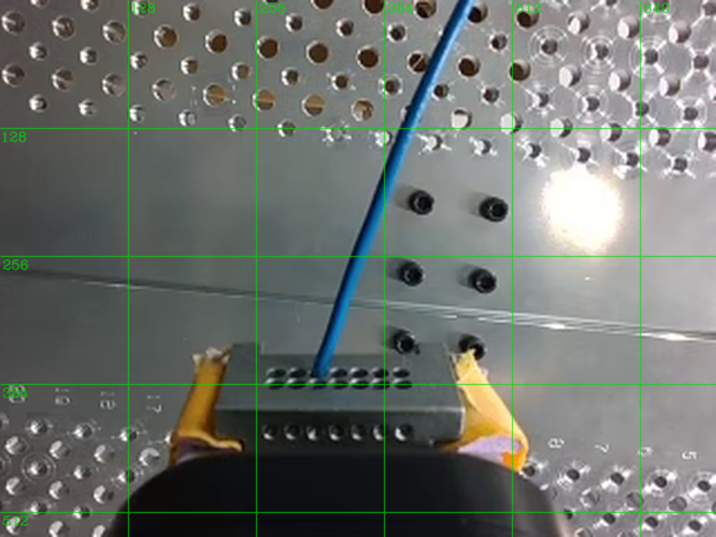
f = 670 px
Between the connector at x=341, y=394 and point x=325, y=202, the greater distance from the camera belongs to point x=325, y=202.
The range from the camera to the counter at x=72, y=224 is 27.7 centimetres.
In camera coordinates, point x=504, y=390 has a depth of 29.8 centimetres.
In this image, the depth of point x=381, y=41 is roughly 26.8 centimetres.
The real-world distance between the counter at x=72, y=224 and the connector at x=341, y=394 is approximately 20.8 centimetres.
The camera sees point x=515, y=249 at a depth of 28.6 centimetres.
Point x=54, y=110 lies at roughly 26.8 centimetres from the camera.
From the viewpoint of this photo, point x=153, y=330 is 28.6 centimetres away.
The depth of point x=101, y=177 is 27.3 centimetres.
